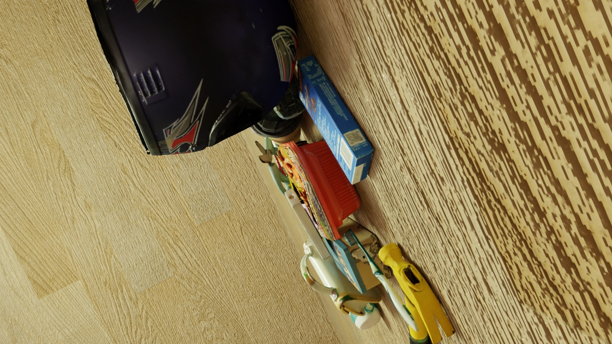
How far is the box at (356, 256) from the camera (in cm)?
77.1
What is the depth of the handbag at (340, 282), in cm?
85.7
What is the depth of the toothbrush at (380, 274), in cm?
61.0
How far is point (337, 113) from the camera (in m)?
0.557
